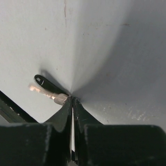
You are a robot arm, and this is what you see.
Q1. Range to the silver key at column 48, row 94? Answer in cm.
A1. 16.6

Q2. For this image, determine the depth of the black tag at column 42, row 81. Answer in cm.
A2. 16.5

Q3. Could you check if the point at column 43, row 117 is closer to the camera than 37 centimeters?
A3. Yes.

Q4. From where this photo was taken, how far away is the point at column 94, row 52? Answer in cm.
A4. 10.8

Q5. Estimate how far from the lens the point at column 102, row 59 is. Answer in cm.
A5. 10.8

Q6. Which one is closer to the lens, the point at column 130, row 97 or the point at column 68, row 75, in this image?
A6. point at column 130, row 97

